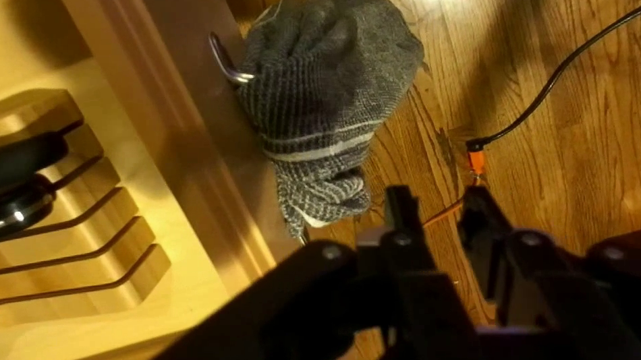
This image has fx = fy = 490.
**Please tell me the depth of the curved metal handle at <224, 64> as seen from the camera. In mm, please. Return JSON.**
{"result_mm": 245}

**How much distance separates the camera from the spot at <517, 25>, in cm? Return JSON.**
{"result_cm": 100.1}

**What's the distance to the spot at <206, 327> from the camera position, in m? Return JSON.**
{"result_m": 0.095}

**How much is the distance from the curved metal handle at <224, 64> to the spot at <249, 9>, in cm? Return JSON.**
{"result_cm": 84.5}

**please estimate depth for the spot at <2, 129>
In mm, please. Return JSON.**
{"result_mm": 271}

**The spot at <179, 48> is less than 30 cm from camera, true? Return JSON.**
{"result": true}

